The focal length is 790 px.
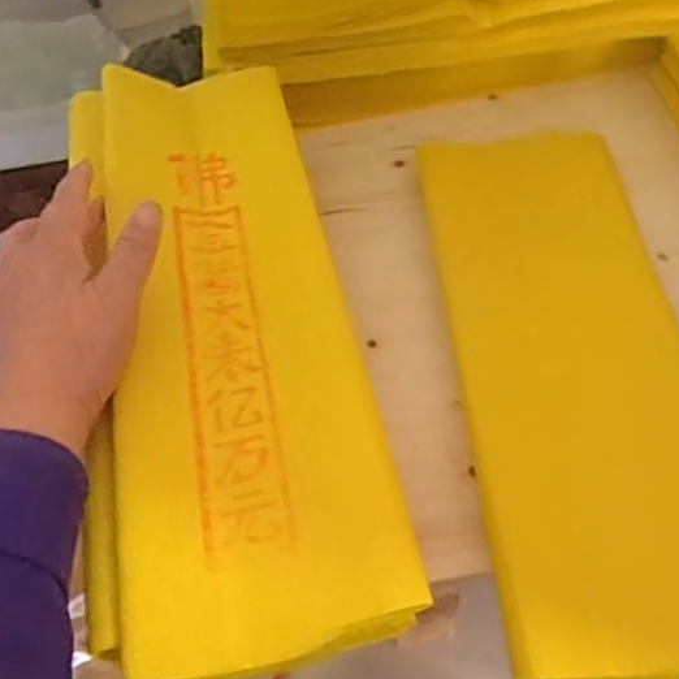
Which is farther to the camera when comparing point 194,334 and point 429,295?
point 429,295

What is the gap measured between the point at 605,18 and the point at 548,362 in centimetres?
30.9

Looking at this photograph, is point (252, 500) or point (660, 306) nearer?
point (252, 500)

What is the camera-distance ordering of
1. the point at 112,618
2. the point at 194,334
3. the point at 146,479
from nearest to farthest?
the point at 112,618
the point at 146,479
the point at 194,334

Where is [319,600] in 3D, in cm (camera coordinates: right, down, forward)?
(-0.8, 10.8, 33.3)

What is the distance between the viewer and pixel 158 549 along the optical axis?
34.6cm

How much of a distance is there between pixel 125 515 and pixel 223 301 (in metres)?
0.12

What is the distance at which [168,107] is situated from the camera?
19.56 inches

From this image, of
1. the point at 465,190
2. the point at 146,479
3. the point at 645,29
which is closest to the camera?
the point at 146,479

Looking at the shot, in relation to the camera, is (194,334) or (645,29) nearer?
(194,334)

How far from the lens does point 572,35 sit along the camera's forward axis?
0.62 m

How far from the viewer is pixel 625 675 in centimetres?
37.3

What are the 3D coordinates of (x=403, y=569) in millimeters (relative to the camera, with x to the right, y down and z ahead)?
(27, 96, 336)

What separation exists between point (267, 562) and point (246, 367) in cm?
10.1

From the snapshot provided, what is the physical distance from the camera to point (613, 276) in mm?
493

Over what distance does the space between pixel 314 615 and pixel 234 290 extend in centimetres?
17.7

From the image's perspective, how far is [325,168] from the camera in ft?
2.00

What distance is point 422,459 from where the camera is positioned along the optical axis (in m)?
0.48

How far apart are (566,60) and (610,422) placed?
1.101 feet

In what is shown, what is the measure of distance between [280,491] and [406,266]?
0.799 ft

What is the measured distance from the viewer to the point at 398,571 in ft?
1.09

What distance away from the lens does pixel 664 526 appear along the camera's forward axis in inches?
15.81

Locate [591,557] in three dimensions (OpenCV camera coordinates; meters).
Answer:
(0.126, 0.109, 0.399)
